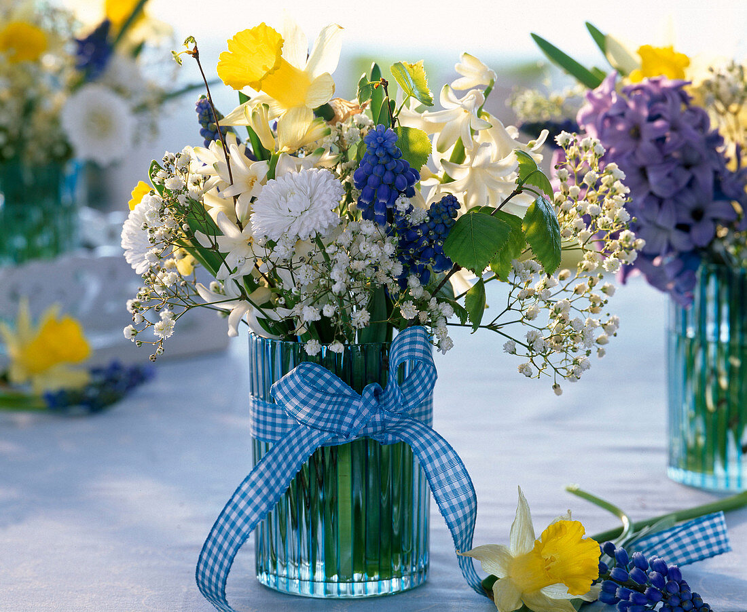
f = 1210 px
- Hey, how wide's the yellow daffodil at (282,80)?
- About 5.4 cm
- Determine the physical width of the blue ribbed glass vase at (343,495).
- About 7.5 cm
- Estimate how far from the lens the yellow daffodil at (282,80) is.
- About 47.4 cm
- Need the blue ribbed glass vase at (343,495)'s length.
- About 11.0 cm
